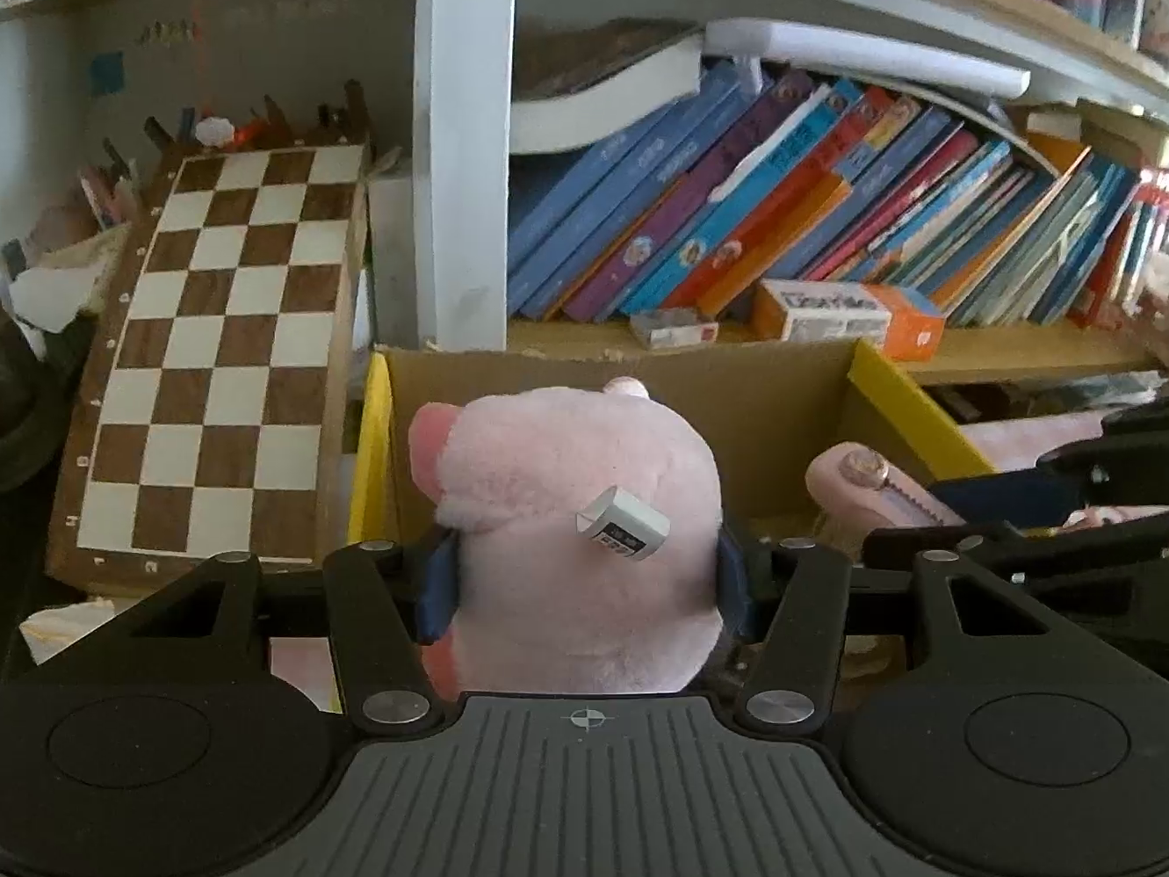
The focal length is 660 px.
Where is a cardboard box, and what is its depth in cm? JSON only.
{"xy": [893, 318], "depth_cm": 44.7}
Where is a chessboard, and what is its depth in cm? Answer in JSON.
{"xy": [210, 406], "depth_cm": 27.6}
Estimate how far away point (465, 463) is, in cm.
11.8
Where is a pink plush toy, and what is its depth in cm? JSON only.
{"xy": [556, 612], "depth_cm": 11.1}
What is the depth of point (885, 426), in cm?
29.4
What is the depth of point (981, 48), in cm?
53.3
